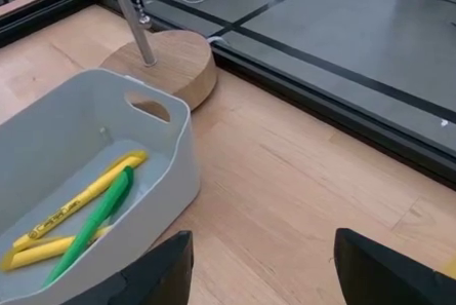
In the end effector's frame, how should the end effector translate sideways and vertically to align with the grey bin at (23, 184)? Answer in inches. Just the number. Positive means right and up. [-7.6, -1.8]
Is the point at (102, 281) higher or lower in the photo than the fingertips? lower
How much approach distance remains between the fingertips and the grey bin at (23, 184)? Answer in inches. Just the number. 7.0
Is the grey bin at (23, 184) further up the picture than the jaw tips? yes
